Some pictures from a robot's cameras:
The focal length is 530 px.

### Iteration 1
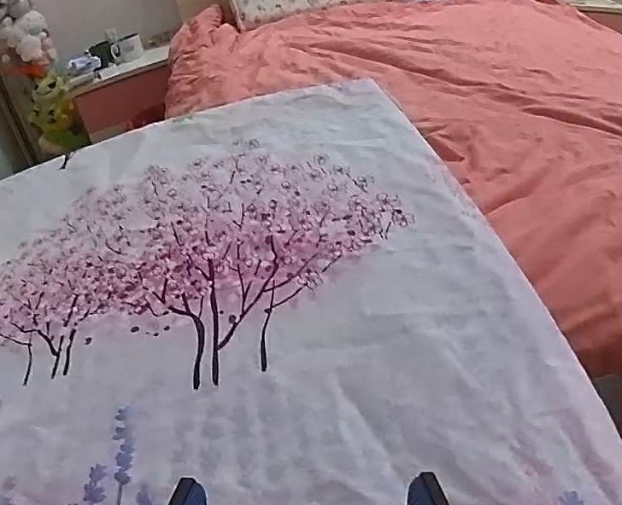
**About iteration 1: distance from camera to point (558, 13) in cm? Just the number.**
159.5


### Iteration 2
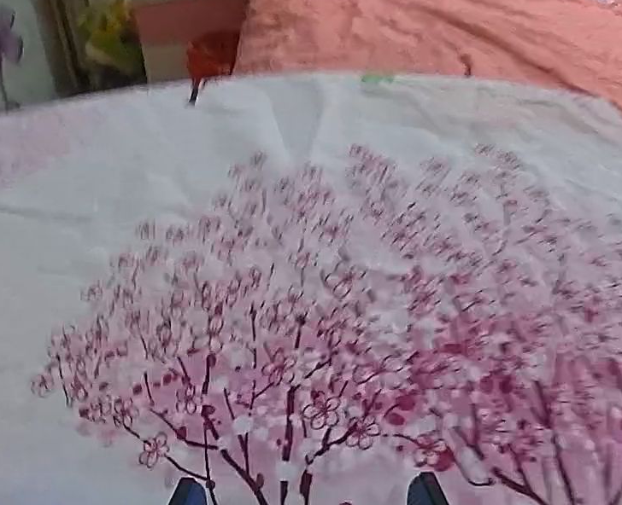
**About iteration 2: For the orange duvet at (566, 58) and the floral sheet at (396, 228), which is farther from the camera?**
orange duvet

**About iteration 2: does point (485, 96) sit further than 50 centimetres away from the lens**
No

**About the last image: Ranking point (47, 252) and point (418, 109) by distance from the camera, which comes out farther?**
point (418, 109)

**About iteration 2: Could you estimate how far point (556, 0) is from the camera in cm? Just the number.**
151.0

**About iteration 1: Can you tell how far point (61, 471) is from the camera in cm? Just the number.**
17.3

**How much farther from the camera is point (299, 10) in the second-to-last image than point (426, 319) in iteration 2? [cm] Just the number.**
164.5

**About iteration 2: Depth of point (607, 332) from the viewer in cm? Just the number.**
16.2

